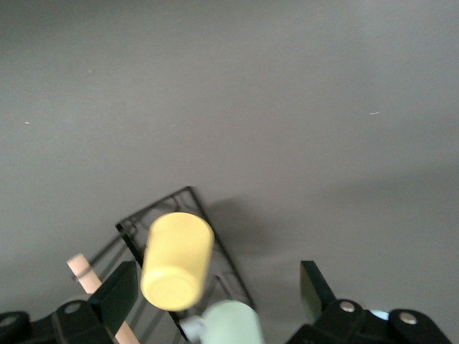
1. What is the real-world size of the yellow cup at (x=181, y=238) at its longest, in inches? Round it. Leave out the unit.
5
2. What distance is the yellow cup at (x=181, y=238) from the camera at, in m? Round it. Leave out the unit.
0.31
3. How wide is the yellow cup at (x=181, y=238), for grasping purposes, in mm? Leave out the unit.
69
